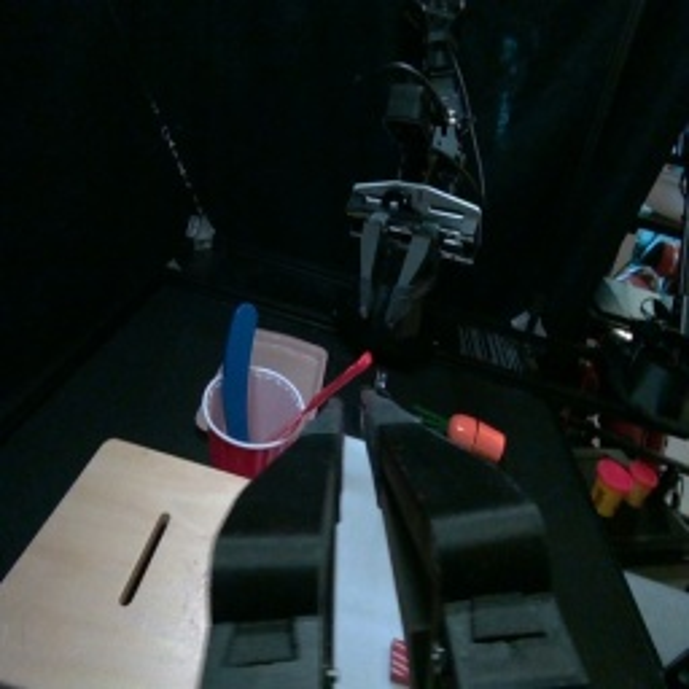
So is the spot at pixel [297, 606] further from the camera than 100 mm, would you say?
No
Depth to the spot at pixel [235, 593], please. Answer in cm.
6.9 cm.
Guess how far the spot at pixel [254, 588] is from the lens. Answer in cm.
It's about 6.9 cm away.
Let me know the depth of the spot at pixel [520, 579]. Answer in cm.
The spot at pixel [520, 579] sits about 7.1 cm away.
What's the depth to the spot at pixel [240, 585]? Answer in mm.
That's 69 mm.
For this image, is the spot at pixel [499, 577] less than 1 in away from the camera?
No
